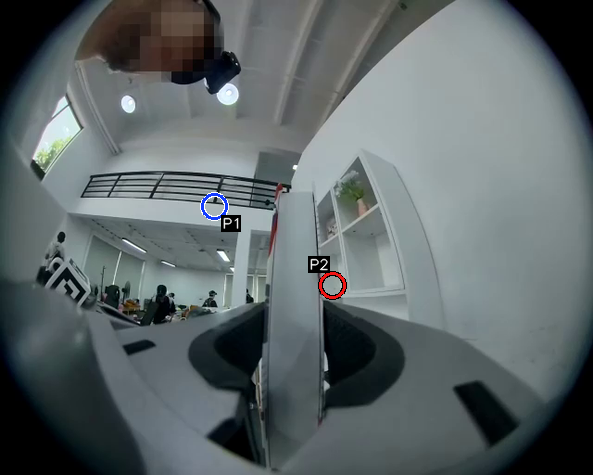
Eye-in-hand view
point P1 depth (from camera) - 7.5 feet.
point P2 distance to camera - 3.3 feet.
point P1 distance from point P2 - 7.7 feet.
